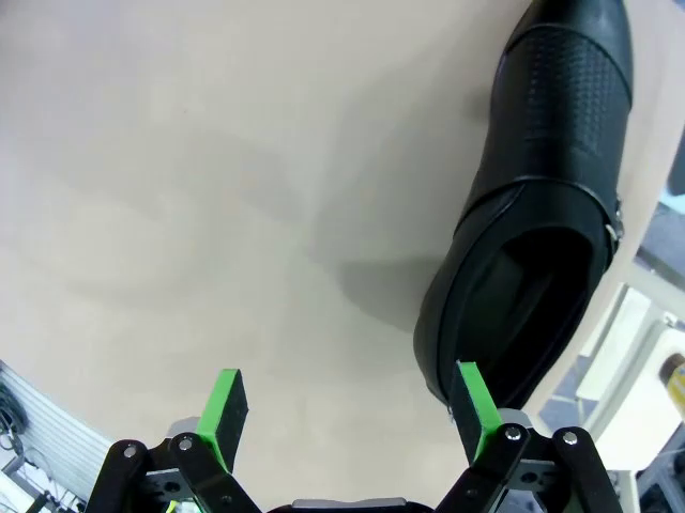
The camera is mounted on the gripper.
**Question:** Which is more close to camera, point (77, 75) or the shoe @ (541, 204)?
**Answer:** shoe @ (541, 204)

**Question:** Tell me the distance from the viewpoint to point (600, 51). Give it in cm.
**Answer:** 14.6

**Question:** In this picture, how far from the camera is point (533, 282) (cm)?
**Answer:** 19.0

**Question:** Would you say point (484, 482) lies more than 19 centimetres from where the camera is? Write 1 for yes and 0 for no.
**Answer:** 0

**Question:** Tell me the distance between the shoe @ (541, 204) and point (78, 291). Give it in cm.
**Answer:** 36.1

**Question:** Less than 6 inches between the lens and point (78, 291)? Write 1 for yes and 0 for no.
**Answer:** 0

